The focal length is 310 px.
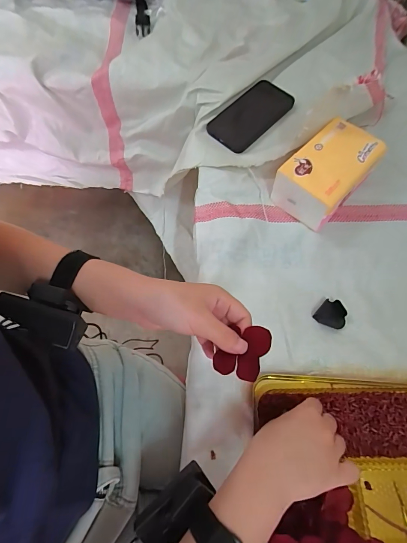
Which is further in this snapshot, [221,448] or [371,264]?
[371,264]

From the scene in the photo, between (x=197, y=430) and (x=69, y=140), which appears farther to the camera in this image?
(x=69, y=140)

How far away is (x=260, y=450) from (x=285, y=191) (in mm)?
337

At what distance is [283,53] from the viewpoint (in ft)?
1.940

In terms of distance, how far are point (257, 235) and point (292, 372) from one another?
0.636ft

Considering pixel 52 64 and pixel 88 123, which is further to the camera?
pixel 88 123

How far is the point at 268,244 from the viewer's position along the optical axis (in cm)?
45.6

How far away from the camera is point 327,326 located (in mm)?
407

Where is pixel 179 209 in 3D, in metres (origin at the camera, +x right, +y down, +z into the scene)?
(-0.057, -0.148, 0.749)

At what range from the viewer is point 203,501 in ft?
0.864

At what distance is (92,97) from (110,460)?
0.619m

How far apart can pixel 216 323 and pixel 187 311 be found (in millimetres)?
29

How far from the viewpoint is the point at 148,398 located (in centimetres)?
38.6

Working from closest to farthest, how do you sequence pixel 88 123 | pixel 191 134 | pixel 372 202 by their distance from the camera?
pixel 372 202 → pixel 191 134 → pixel 88 123

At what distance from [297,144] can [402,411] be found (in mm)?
377

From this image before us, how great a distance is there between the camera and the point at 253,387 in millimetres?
369

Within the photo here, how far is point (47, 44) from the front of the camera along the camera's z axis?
625 mm

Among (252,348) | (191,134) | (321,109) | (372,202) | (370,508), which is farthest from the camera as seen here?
(191,134)

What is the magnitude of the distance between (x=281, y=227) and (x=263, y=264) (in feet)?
0.245

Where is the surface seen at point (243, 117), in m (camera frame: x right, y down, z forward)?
(0.072, -0.272, 0.551)

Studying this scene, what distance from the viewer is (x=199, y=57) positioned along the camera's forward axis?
59.5 cm

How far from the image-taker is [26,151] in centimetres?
72.8

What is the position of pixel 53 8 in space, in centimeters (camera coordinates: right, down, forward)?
(-33.6, -58.8, 69.5)
